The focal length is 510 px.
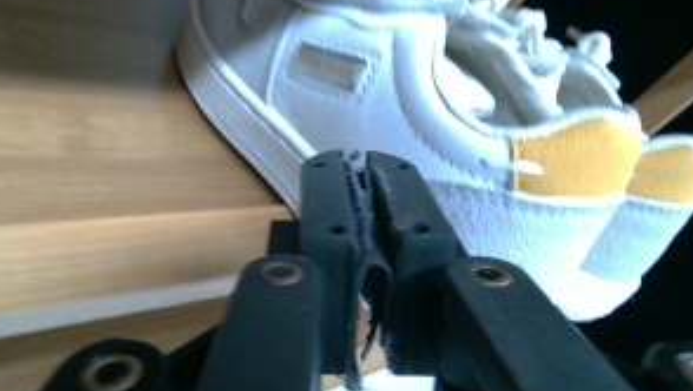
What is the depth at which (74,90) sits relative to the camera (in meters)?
0.142

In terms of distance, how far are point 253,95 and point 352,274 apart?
0.288 ft

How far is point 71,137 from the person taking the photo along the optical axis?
0.130 metres

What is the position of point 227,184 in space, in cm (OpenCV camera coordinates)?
(-3.5, -0.3, 14.8)

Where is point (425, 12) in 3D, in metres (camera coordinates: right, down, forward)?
(0.019, -0.045, 0.124)

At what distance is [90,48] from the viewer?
0.157 m

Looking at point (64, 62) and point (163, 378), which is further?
point (64, 62)

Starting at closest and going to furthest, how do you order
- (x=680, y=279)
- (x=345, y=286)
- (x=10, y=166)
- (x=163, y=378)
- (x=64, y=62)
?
(x=163, y=378), (x=345, y=286), (x=10, y=166), (x=64, y=62), (x=680, y=279)

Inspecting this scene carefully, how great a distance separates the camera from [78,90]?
0.467 ft

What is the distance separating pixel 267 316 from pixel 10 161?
0.297 ft

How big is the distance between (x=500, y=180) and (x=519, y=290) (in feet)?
0.188

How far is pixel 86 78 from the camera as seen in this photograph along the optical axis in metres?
0.147

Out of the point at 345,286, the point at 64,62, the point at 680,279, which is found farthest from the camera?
the point at 680,279

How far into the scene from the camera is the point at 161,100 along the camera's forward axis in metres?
0.159

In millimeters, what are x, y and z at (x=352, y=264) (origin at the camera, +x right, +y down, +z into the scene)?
(1, 10, 78)

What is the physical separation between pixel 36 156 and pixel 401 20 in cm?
9.5

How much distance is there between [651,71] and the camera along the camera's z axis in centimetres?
107.7

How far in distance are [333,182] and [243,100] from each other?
6.9 cm

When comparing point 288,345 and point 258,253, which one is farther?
point 258,253

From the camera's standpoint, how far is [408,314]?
0.080 metres

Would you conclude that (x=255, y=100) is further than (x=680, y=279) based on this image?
No

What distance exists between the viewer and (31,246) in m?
0.104
